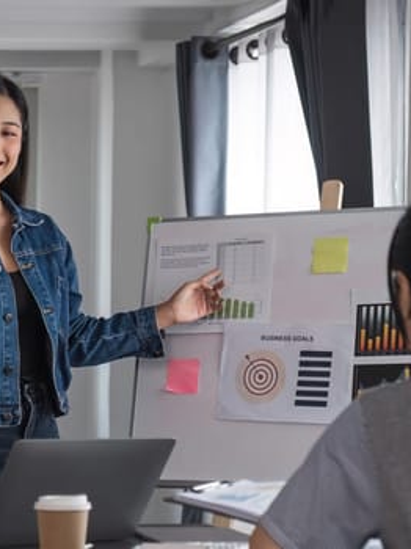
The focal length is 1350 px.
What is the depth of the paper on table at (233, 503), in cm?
253.7
